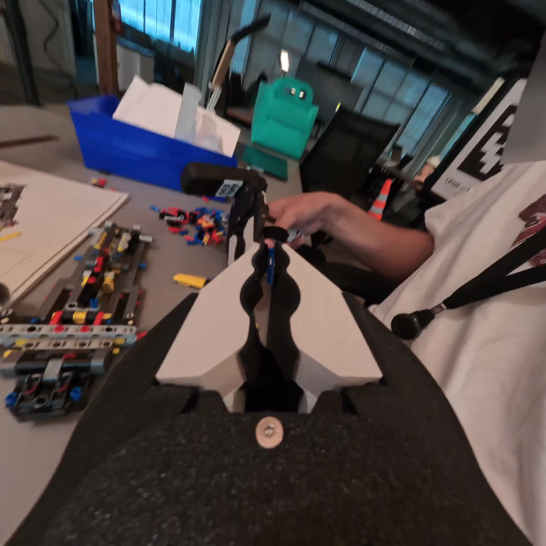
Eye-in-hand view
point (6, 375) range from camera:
5.9 in
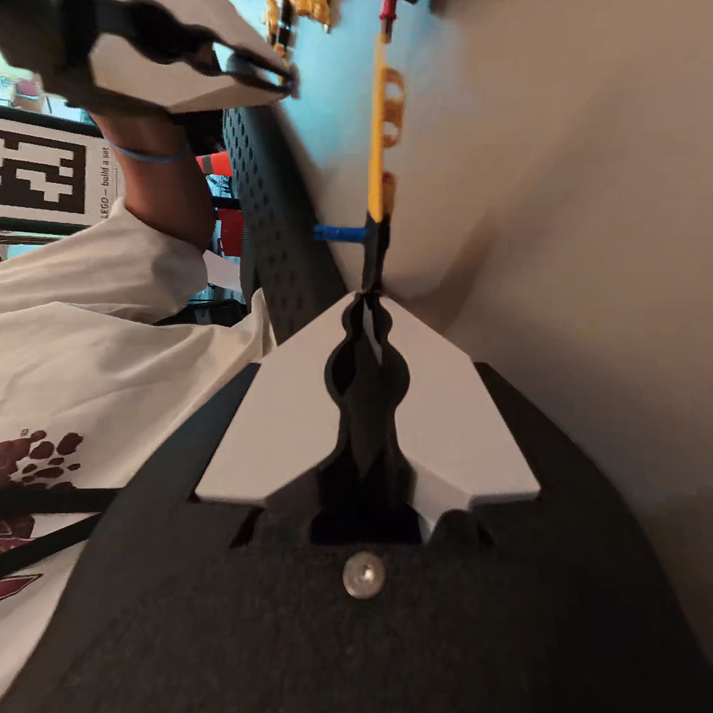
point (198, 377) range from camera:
13.1 in
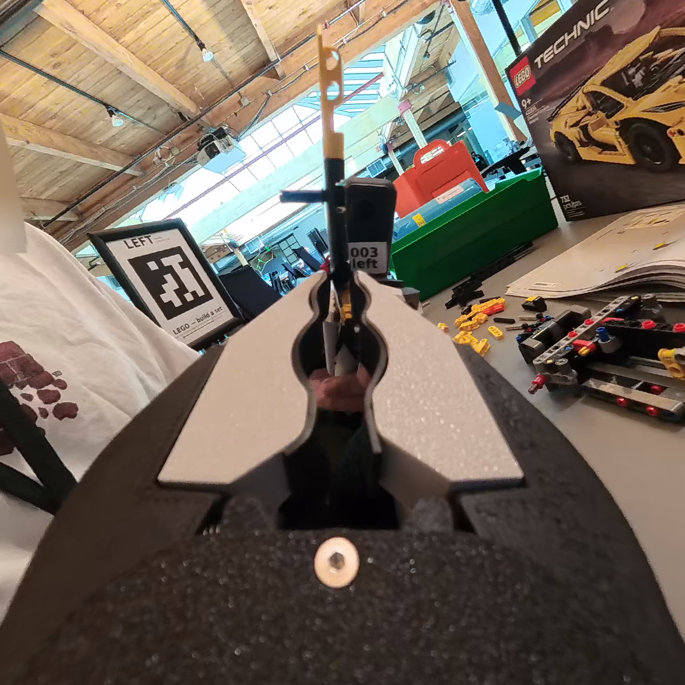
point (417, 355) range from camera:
3.6 in
